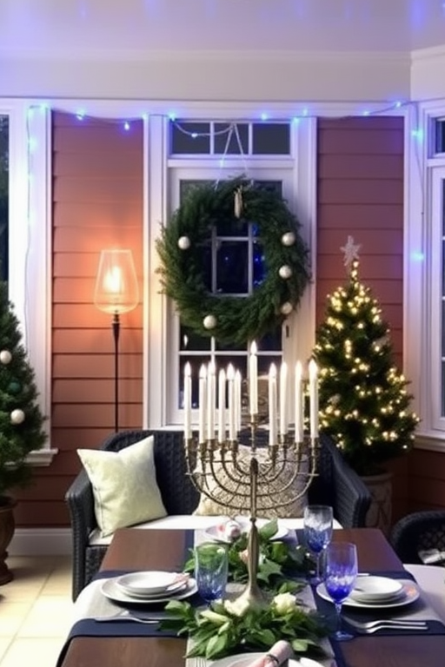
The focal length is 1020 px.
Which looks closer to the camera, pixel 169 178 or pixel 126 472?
pixel 126 472

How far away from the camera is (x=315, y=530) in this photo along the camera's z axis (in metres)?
3.10

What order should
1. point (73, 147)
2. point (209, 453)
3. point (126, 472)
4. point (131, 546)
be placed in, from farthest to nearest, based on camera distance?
point (73, 147)
point (126, 472)
point (131, 546)
point (209, 453)

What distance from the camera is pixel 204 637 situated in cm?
264

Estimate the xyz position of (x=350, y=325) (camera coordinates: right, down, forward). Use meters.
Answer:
(0.69, -0.05, 5.47)

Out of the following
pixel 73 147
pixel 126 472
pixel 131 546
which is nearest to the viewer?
pixel 131 546

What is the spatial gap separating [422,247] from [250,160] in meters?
1.10

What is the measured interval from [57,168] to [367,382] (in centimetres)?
212

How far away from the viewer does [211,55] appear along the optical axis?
5671 millimetres

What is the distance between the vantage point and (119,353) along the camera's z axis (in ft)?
19.2

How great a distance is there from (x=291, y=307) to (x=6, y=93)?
79.0 inches

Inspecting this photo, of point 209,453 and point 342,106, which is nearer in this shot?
point 209,453

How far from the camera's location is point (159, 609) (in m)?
2.93

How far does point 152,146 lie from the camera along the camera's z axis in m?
5.77

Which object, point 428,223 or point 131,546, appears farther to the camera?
point 428,223

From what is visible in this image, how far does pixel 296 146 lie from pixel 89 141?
1182 millimetres

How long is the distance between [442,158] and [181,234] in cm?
153

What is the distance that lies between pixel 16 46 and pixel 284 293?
2005mm

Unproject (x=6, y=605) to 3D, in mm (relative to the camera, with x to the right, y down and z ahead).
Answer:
(-1039, 1310, 4963)

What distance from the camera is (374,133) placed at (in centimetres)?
581

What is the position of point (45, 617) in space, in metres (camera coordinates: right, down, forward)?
(-0.82, 1.33, 4.80)

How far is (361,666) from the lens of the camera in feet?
8.35

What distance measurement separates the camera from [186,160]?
5807mm
